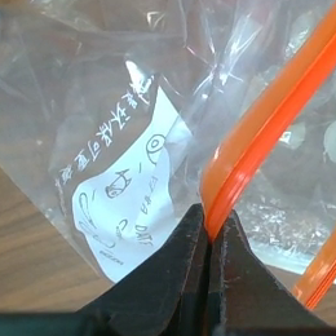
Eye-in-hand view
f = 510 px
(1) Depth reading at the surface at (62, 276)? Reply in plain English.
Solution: About 376 millimeters.
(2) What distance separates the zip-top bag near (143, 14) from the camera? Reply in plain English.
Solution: Roughly 326 millimeters.
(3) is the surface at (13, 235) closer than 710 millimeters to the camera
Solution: yes
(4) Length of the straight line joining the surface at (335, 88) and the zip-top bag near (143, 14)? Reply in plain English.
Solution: I get 134 millimeters.
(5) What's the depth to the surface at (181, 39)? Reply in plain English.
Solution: Estimated at 320 millimeters.
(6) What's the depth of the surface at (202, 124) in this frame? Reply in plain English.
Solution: It's 330 millimeters away.
